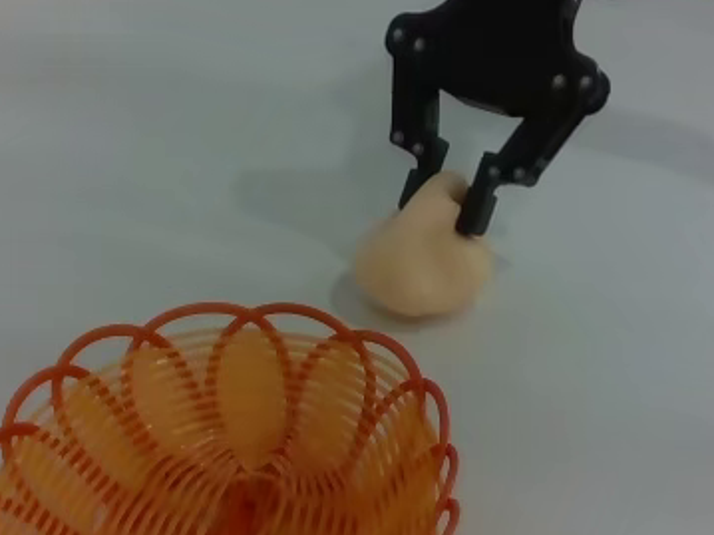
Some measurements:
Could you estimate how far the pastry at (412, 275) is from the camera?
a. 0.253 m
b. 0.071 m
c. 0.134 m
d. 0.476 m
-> d. 0.476 m
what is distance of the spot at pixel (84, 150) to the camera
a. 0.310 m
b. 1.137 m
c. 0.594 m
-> c. 0.594 m
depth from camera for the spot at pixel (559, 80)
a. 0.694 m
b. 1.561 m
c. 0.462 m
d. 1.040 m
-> c. 0.462 m
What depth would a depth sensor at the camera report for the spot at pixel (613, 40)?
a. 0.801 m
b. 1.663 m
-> a. 0.801 m
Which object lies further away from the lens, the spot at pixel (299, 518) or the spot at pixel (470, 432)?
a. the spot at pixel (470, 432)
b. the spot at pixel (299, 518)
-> a. the spot at pixel (470, 432)
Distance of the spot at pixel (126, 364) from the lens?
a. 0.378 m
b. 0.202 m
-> a. 0.378 m
